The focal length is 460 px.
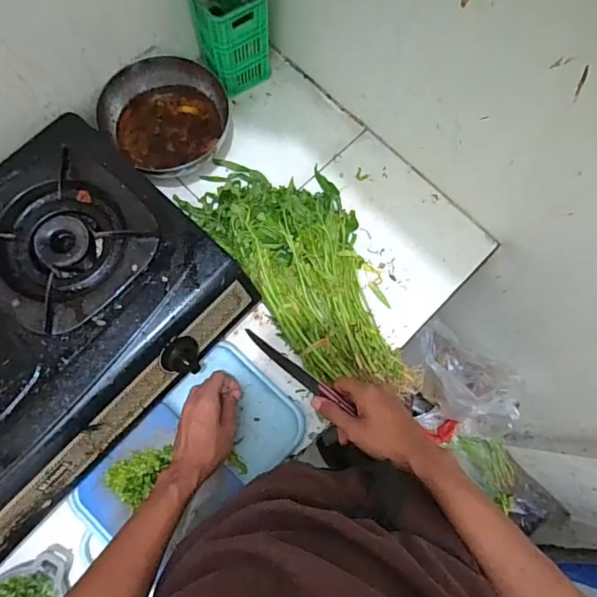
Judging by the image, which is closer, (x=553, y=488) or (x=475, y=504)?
(x=475, y=504)

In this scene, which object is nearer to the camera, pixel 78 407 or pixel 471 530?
pixel 471 530

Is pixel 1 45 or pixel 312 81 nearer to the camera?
pixel 1 45

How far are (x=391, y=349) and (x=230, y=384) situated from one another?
24.4 cm

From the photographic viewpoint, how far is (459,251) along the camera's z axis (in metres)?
0.749

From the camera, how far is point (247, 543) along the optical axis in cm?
36.2

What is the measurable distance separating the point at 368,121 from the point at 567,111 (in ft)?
1.169

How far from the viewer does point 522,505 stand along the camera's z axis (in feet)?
4.723

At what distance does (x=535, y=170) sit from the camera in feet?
1.978

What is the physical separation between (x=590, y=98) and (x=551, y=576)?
0.458m

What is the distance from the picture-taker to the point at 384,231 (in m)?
0.762

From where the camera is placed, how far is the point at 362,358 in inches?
26.71

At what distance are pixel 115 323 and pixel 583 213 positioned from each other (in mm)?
615

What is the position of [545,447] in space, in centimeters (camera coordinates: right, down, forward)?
(63.1, 38.1, 117.4)

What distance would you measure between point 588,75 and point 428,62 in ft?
0.660

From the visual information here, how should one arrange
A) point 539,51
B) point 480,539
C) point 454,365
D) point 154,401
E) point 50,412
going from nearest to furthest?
point 480,539 → point 539,51 → point 50,412 → point 154,401 → point 454,365

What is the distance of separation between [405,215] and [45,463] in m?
0.634

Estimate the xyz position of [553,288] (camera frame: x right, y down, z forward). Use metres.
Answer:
(0.419, -0.017, 0.755)

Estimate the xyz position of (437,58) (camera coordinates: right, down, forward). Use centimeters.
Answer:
(17.6, -30.4, 58.1)

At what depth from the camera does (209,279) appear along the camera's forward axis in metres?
0.611

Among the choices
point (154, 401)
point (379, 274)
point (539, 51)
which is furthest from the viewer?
point (379, 274)

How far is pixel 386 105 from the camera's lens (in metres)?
0.731

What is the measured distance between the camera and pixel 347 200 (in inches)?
30.46
